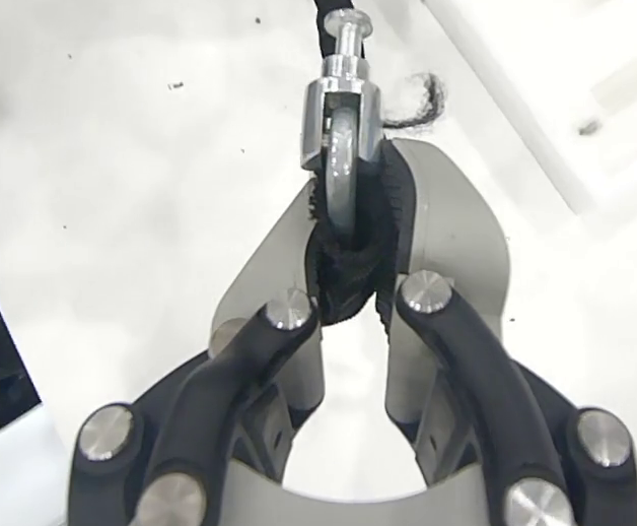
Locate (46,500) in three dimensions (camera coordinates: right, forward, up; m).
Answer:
(-0.362, 0.723, -0.311)

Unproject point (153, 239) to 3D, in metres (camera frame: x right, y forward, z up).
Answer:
(-0.131, 0.397, 0.019)

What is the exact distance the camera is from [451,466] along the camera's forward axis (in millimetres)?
82

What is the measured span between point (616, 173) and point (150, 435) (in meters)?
0.33

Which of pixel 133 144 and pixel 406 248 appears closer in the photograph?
pixel 406 248

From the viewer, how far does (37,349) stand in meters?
0.42

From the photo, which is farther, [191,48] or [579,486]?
[191,48]

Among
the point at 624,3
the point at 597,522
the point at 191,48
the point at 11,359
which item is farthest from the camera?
the point at 11,359

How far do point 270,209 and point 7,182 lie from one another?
0.717ft

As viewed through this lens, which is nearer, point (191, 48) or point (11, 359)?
point (191, 48)

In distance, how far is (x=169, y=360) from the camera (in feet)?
1.31

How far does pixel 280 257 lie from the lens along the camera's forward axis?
0.10 m

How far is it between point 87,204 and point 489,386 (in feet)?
1.30

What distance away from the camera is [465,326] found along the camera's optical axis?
82 millimetres

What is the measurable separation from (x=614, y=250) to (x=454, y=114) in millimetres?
158

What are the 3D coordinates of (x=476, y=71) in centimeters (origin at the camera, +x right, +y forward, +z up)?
(11.7, 34.8, 14.5)

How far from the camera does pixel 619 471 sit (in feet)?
0.22

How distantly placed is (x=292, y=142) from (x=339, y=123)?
0.918 feet

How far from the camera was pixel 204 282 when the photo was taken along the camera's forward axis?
0.39 m

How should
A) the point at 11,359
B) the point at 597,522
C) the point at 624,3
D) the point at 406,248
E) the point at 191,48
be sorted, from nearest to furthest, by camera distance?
the point at 597,522 → the point at 406,248 → the point at 624,3 → the point at 191,48 → the point at 11,359

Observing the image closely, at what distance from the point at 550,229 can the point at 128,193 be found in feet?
1.08

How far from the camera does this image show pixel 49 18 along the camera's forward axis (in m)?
0.40

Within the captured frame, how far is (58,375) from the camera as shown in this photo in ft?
1.36
